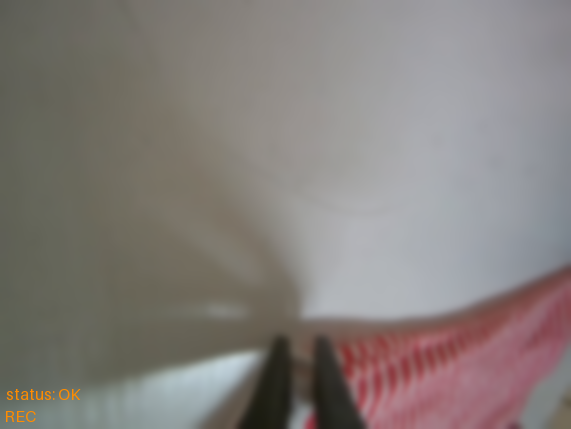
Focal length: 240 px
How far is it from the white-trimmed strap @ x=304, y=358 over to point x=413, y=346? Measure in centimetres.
roughly 7.9 cm

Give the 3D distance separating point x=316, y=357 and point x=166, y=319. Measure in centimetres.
roughly 5.0 cm

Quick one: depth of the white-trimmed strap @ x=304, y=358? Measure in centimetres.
roughly 10.4 cm

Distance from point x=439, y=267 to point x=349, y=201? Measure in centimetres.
roughly 8.3 cm

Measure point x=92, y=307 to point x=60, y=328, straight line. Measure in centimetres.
roughly 0.9 cm

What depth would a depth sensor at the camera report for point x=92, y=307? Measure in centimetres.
roughly 7.1 cm

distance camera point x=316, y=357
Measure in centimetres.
roughly 7.9 cm

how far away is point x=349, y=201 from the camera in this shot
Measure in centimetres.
roughly 9.6 cm

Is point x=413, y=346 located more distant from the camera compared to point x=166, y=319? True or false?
true

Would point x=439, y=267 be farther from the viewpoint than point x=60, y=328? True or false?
true

